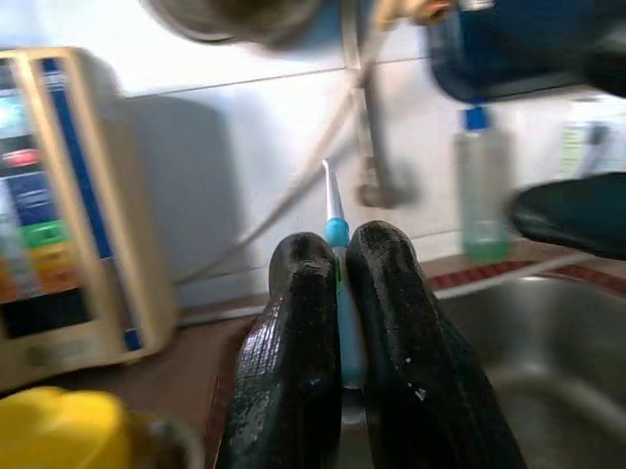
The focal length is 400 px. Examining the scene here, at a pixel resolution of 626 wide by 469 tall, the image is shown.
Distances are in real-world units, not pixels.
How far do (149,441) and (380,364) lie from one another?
231mm

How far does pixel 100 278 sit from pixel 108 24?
1.026 ft

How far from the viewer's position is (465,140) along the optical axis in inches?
19.58

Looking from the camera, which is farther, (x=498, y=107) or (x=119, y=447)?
(x=498, y=107)

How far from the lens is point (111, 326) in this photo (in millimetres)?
351

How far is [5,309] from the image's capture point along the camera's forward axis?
0.329m

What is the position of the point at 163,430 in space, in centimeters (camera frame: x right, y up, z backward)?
(-9.9, -12.8, -25.5)

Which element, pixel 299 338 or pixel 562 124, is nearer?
pixel 299 338

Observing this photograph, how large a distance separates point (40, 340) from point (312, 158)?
35.1 cm

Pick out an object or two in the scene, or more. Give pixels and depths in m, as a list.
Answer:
- thin blue-and-white stick [350, 347]: 0.077 m

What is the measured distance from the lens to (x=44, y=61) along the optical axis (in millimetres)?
309

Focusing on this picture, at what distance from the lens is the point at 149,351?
364 mm

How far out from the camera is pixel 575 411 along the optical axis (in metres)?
0.448

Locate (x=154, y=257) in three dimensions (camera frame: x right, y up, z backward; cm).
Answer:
(-16.7, -2.4, -40.6)

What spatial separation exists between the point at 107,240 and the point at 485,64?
46.4 cm

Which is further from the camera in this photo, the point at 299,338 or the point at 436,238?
the point at 436,238

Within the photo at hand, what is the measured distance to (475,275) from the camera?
0.499m

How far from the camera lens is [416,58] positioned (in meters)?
0.522
